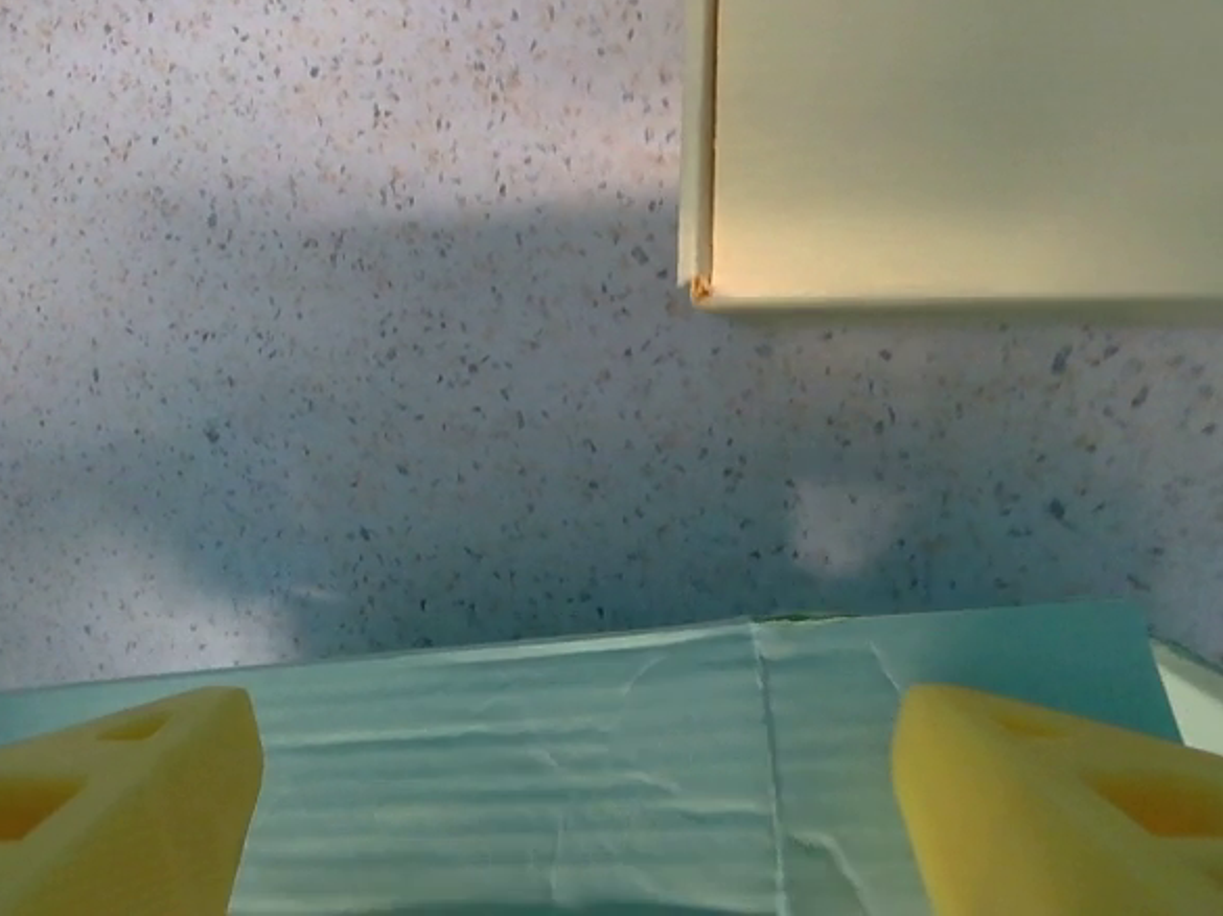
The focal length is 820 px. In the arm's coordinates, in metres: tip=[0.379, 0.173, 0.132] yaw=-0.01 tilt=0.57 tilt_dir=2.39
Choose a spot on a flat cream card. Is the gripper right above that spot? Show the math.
Flat cream card: pixel (935, 101)
Where the gripper would land: (635, 666)
Offset right in the picture ≈ 0.033 m
Offset up in the picture ≈ 0.085 m
Picture right, in the arm's axes = (cos(yaw), sin(yaw)) = (cos(-0.01), sin(-0.01)) = (1.000, -0.010)
Picture up, in the arm's axes = (-sin(yaw), cos(yaw)) = (0.010, 1.000)
Move = offset right · picture right + offset up · picture up = 0.033 · (1.000, -0.010) + 0.085 · (0.010, 1.000) = (0.034, 0.085) m
Goal = tip + move = (0.379, 0.173) + (0.034, 0.085) = (0.413, 0.258) m
Length of the move = √(0.034² + 0.085²) = 0.092 m
Lined up (within 0.02 m)? 0.092 ≥ 0.02, so no
